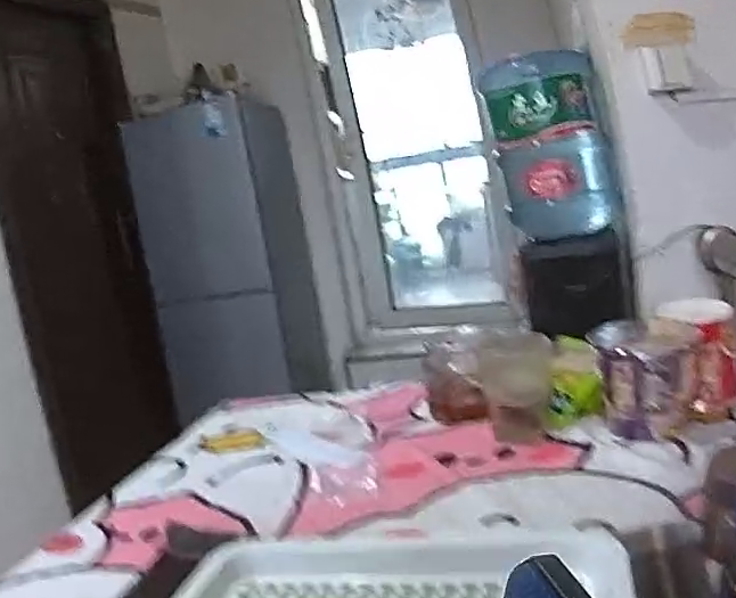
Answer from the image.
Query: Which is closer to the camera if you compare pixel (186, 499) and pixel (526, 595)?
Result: Pixel (526, 595)
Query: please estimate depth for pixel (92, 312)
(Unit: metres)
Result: 2.36 meters
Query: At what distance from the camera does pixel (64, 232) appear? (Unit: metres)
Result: 2.25 meters
